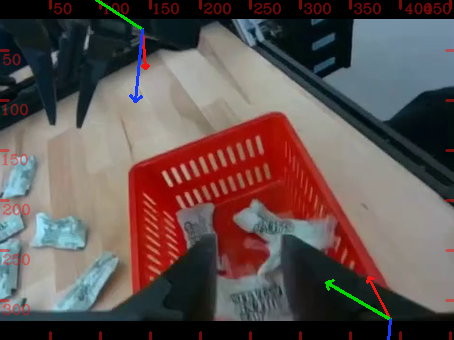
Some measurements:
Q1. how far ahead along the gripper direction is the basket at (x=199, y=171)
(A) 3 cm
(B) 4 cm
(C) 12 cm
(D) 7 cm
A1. (C)

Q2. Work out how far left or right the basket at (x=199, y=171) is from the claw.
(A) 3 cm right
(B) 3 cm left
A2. (B)

